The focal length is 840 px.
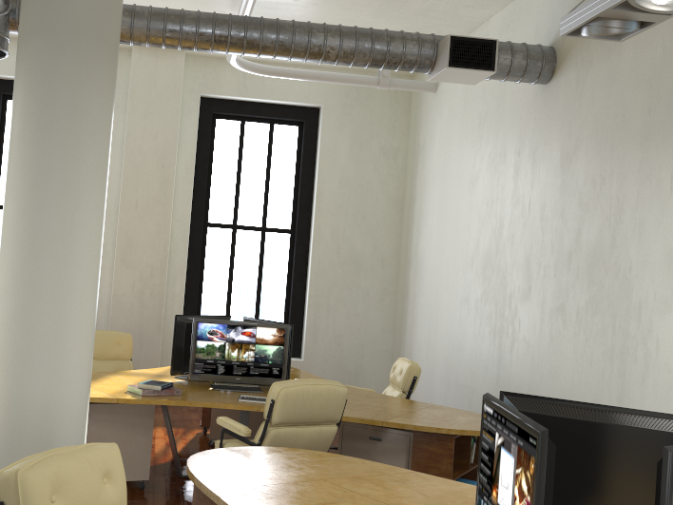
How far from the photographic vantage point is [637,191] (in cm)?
591

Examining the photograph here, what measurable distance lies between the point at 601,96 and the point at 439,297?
3583mm

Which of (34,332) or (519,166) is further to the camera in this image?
(519,166)

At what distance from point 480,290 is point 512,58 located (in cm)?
233

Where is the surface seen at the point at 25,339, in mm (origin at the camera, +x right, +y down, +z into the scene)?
(-1501, 426, 3920)

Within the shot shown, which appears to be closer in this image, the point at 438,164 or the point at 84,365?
the point at 84,365

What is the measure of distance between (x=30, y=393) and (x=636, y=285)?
3.93m

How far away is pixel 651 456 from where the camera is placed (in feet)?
10.3

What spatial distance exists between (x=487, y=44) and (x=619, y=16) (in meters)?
3.13

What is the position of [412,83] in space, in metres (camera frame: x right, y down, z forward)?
(0.87, -2.00, 10.17)

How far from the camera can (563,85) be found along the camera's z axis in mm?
7077

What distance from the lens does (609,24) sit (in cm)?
386

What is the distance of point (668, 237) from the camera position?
5531 mm

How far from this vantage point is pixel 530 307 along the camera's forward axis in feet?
24.0

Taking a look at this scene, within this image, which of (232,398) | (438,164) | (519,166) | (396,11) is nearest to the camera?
(232,398)

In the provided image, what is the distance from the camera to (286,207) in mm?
19142

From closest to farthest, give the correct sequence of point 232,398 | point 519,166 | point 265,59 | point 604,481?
point 604,481 < point 232,398 < point 519,166 < point 265,59

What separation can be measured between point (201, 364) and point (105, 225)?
4.32m

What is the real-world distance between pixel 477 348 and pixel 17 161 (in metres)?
5.43

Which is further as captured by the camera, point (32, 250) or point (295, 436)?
point (295, 436)

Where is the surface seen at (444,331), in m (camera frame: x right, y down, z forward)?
(1.13, 0.85, 9.32)

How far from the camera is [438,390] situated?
30.7 ft

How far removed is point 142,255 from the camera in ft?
33.7
